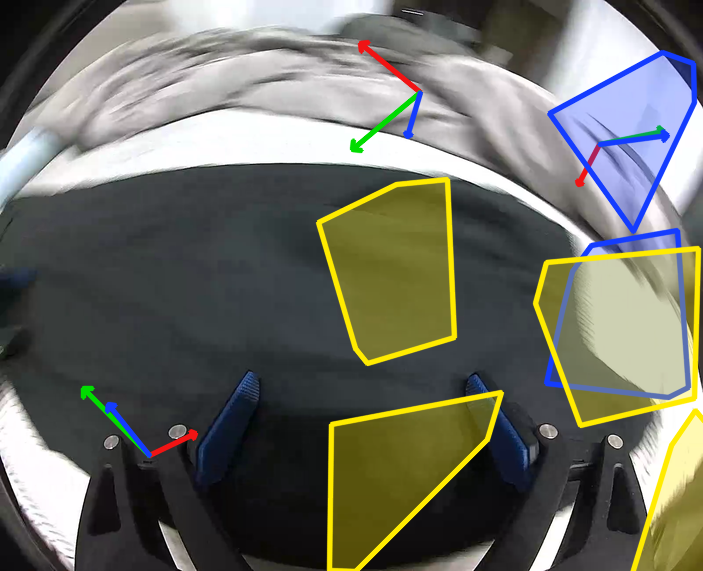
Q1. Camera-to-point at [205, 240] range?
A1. roughly 174 mm

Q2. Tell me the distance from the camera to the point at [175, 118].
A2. roughly 425 mm

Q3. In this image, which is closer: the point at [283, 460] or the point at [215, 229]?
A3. the point at [283, 460]

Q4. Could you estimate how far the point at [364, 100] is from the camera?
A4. roughly 424 mm

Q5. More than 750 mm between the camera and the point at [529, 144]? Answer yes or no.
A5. no

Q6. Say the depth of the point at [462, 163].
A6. roughly 416 mm

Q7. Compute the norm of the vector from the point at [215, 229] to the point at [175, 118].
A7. roughly 554 mm

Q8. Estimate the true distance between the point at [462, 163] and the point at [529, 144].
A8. roughly 134 mm

